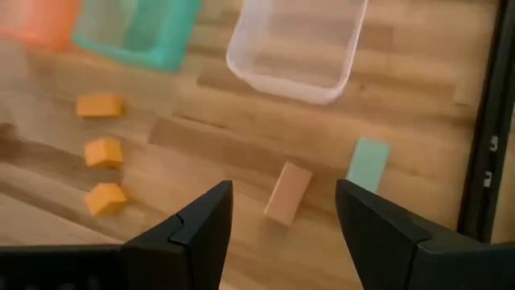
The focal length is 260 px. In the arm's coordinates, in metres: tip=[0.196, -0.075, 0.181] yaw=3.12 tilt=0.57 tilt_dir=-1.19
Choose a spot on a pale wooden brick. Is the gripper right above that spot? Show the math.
Pale wooden brick: pixel (287, 193)
Where the gripper would land: (313, 189)
Offset right in the image ≈ -0.026 m
Offset up in the image ≈ -0.004 m
Image right, in the arm's axes = (cos(yaw), sin(yaw)) = (cos(3.12), sin(3.12)) = (-1.000, 0.022)
Image up, in the arm's axes = (-sin(yaw), cos(yaw)) = (-0.022, -1.000)
Move = offset right × image right + offset up × image up = -0.026 × (-1.000, 0.022) + (-0.004) × (-0.022, -1.000) = (0.026, 0.003) m
Goal = tip + move = (0.196, -0.075) + (0.026, 0.003) = (0.222, -0.072) m
Distance to move = √(0.026² + 0.003²) = 0.026 m
Lined up (within 0.02 m)? 0.026 ≥ 0.02, so no
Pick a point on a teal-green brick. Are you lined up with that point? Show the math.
Teal-green brick: pixel (368, 163)
Where the gripper would land: (313, 189)
Offset right in the image ≈ 0.056 m
Offset up in the image ≈ 0.026 m
Image right, in the arm's axes = (cos(yaw), sin(yaw)) = (cos(3.12), sin(3.12)) = (-1.000, 0.022)
Image up, in the arm's axes = (-sin(yaw), cos(yaw)) = (-0.022, -1.000)
Move = offset right × image right + offset up × image up = 0.056 × (-1.000, 0.022) + 0.026 × (-0.022, -1.000) = (-0.057, -0.025) m
Goal = tip + move = (0.196, -0.075) + (-0.057, -0.025) = (0.139, -0.100) m
Distance to move = √((-0.057)² + (-0.025)²) = 0.062 m
Lined up (within 0.02 m)? 0.062 ≥ 0.02, so no
